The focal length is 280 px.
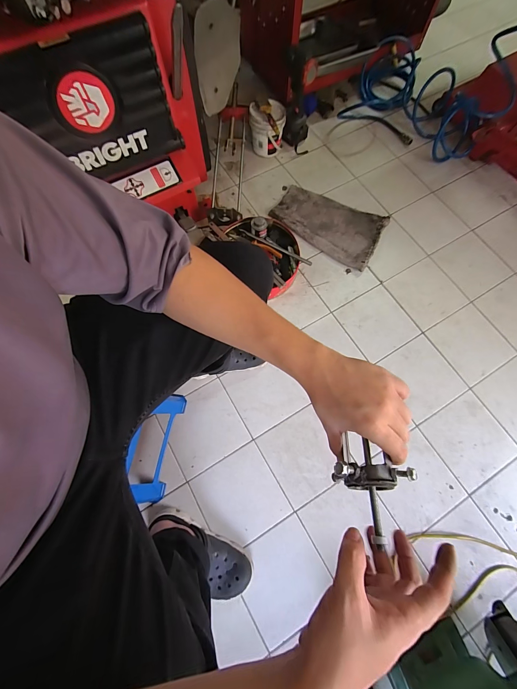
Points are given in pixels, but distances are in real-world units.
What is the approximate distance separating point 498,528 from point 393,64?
5.553ft

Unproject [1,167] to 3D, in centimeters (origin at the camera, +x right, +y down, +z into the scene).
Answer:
(-15.1, -10.4, 16.5)

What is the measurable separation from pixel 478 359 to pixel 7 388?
103.6 centimetres

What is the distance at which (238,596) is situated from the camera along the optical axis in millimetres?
626

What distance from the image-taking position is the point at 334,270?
91.5 cm

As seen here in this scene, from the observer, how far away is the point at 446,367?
0.815m

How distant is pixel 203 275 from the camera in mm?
310

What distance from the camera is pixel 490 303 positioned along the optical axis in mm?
880

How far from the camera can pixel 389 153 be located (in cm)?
107.6

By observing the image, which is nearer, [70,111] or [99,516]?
[99,516]

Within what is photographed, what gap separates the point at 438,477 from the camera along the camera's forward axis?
72.7 cm

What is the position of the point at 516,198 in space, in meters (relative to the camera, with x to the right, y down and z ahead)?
(0.936, -0.529, 1.016)

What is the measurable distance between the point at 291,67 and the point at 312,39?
0.286 m

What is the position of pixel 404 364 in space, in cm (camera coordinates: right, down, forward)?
(42.6, 5.7, 81.6)

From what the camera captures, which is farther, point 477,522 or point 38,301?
point 477,522

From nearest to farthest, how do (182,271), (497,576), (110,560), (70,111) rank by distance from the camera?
1. (182,271)
2. (110,560)
3. (70,111)
4. (497,576)

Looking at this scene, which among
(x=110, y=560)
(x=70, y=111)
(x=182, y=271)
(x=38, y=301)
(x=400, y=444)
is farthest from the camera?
(x=70, y=111)

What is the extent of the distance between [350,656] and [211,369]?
54.2 cm

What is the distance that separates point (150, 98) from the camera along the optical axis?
1.909 feet

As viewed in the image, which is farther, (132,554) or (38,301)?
(132,554)

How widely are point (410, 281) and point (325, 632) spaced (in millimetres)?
922

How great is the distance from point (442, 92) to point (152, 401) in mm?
1648

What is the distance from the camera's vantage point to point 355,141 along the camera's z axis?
110.6cm
